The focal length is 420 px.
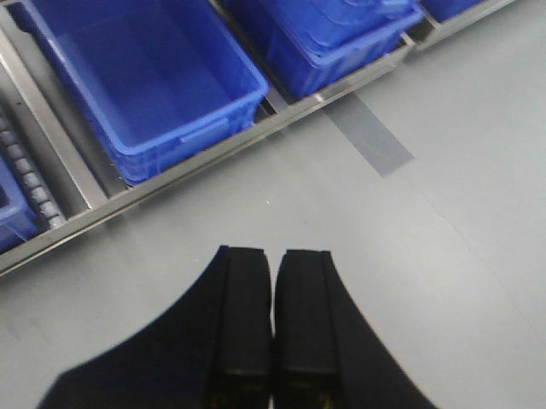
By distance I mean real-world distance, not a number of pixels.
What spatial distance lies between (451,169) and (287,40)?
0.716 m

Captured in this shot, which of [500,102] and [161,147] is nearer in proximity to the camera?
[161,147]

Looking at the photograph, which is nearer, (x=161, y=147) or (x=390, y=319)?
(x=161, y=147)

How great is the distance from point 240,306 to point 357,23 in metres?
0.899

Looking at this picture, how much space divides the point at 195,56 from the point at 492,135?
102.6 centimetres

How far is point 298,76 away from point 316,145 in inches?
13.77

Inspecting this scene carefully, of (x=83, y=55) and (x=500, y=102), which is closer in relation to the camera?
(x=83, y=55)

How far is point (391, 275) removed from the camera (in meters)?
1.154

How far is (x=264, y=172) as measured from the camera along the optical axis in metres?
1.242

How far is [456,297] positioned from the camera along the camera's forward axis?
44.99 inches

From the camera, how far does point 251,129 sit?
3.259ft

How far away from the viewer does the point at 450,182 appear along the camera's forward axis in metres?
1.315

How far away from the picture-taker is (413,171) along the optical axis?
1.320 meters

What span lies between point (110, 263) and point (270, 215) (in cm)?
43.7

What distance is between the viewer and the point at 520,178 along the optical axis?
1.351 metres

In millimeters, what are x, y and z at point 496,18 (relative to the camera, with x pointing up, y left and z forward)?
(678, -941, 1714)

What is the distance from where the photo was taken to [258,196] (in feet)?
3.948

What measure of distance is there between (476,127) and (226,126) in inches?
38.15

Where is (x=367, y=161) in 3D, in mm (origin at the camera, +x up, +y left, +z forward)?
(76, -325, 1315)

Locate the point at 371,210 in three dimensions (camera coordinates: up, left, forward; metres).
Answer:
(-0.071, -0.318, 1.238)

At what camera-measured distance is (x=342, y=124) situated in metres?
1.371
